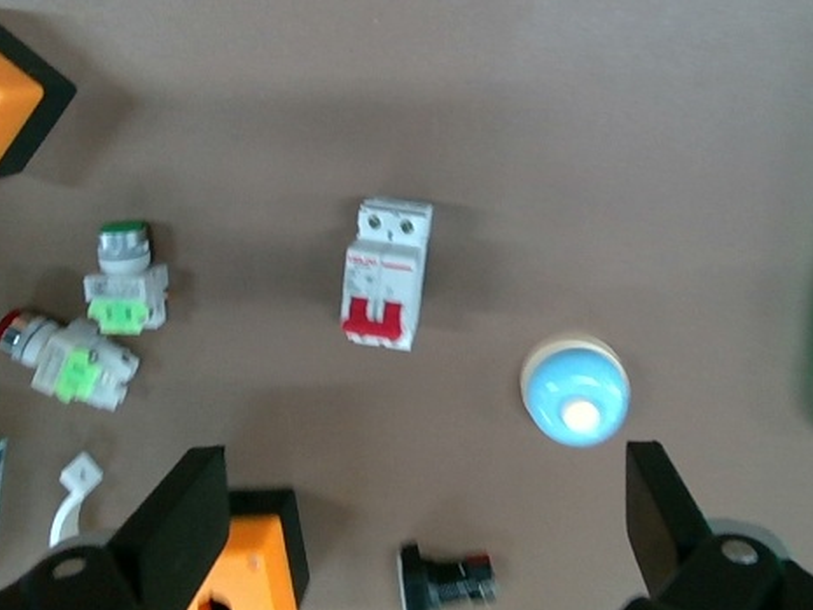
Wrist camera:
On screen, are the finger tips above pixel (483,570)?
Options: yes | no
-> yes
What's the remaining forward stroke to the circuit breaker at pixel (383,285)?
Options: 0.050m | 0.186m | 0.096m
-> 0.186m
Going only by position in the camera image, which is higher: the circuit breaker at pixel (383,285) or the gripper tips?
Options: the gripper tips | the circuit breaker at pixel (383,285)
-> the circuit breaker at pixel (383,285)
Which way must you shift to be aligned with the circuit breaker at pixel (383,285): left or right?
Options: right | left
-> left
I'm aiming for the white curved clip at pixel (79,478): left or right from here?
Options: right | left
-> left
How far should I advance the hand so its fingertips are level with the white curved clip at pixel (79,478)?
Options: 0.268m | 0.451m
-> 0.268m
